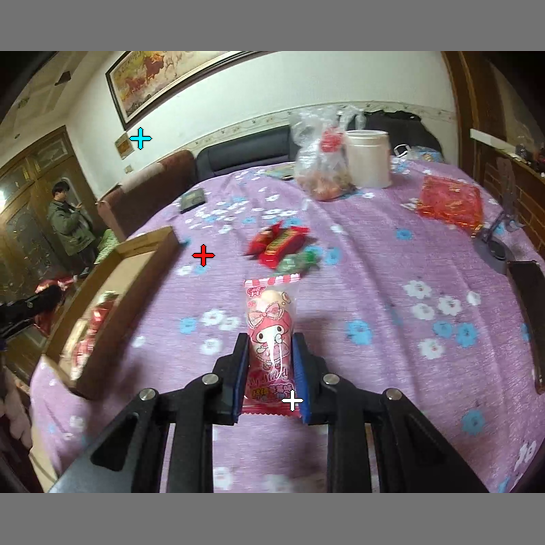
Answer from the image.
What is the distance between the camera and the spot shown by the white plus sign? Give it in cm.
9.9 cm

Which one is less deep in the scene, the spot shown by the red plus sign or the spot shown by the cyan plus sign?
the spot shown by the red plus sign

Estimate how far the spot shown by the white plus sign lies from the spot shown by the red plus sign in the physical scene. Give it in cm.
24.9 cm

